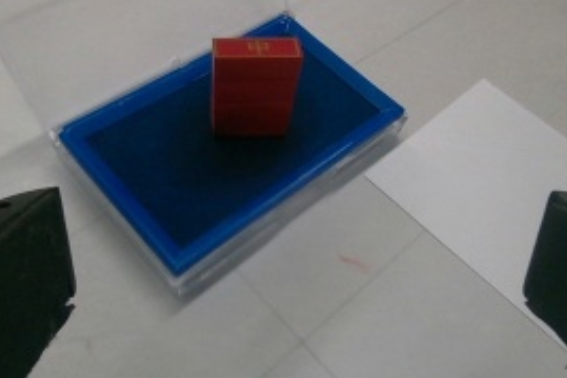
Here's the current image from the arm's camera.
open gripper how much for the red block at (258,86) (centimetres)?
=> 3.3cm
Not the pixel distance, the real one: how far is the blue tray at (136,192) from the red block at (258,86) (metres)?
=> 0.063m
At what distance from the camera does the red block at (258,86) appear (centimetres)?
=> 18.0cm
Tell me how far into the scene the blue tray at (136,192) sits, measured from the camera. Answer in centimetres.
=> 18.1cm
